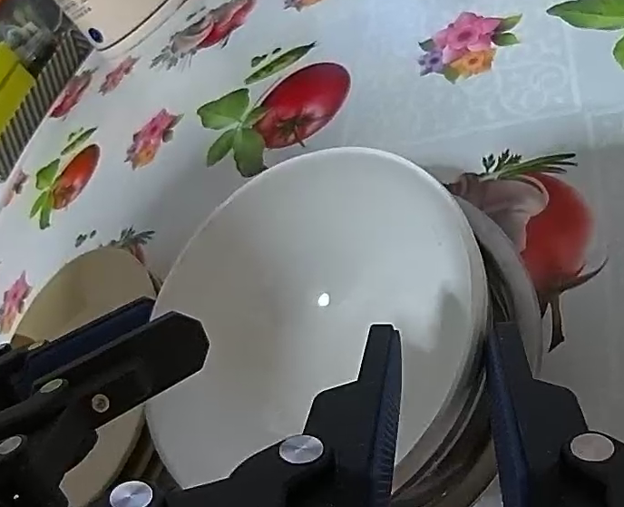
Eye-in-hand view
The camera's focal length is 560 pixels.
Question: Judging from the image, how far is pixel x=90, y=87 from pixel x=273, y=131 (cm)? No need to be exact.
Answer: 35 centimetres

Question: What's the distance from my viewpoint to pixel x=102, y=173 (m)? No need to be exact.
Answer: 0.43 metres

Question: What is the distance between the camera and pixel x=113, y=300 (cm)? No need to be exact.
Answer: 28 centimetres

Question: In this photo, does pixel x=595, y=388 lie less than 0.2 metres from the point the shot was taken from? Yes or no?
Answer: yes

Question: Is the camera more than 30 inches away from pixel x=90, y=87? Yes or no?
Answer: no

